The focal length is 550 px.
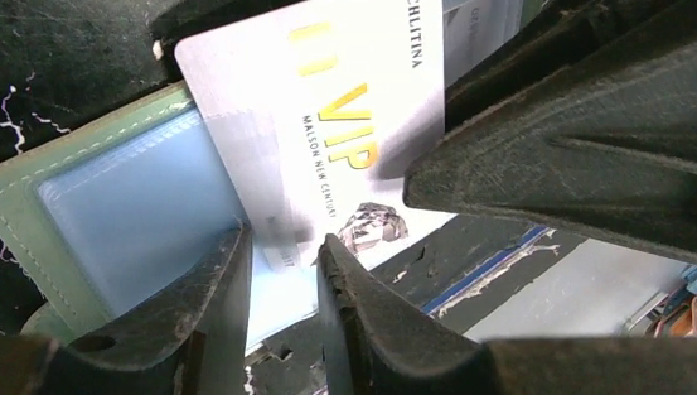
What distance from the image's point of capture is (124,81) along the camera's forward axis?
0.105 m

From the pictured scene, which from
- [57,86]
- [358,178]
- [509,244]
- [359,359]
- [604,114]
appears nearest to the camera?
[359,359]

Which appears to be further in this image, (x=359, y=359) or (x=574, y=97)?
(x=574, y=97)

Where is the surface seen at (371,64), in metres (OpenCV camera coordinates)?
(0.005, -0.030, 0.122)

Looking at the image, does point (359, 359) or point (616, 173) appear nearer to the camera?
point (359, 359)

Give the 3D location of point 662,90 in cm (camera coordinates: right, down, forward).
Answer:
(6.1, -2.1, 11.3)

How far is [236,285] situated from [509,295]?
10.11 inches

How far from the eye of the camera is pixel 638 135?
121mm

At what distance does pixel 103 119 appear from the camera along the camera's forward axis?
0.349 ft

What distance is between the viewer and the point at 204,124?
0.119 metres

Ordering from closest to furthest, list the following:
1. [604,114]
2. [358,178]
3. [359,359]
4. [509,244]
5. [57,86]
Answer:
[359,359] → [57,86] → [604,114] → [358,178] → [509,244]

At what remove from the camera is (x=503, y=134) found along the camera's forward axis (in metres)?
0.122

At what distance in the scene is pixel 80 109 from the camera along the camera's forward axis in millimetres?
102

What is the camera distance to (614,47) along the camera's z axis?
113 mm

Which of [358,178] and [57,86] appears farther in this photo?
[358,178]

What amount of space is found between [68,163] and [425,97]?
0.082 meters

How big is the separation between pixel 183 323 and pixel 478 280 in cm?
23.5

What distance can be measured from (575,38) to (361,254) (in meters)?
0.079

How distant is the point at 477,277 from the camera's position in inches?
11.47

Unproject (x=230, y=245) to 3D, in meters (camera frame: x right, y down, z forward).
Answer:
(-0.027, 0.011, 0.124)

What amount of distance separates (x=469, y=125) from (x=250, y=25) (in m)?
0.055

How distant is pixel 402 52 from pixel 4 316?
110 mm

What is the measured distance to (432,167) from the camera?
12.9cm
